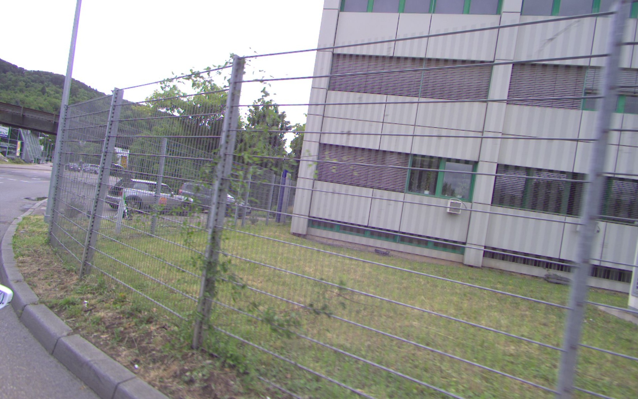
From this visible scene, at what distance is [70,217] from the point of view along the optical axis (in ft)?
16.6

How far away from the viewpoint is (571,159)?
41.8 ft

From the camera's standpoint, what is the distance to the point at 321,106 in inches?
92.3

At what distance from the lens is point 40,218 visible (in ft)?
30.0

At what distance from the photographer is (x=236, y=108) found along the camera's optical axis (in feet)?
9.10

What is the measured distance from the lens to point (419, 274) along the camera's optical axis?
8.55 meters

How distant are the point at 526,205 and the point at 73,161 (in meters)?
14.6

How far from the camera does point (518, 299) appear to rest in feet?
22.8

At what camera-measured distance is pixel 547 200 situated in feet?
43.4

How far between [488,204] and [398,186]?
11.9 feet

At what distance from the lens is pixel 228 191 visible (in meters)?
2.82

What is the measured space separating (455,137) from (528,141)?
1.17 ft

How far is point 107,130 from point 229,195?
105 inches

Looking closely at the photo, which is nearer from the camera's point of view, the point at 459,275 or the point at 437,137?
the point at 437,137

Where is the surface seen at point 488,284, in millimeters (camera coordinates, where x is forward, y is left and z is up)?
(9030, -4625, -2013)

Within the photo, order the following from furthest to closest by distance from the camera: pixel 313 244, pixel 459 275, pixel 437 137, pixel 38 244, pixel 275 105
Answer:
pixel 313 244 → pixel 459 275 → pixel 38 244 → pixel 275 105 → pixel 437 137

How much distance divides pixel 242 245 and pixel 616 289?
14.0 metres

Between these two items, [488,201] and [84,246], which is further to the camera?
[488,201]

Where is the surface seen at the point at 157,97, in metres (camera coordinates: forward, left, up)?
(3.63, 1.80, 1.18)

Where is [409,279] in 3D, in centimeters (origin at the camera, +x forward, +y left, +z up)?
(738, -200, -155)

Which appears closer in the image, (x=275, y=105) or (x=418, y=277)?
(x=275, y=105)

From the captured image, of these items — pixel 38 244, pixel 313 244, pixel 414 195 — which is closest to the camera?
pixel 38 244

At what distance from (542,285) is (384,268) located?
6.03m
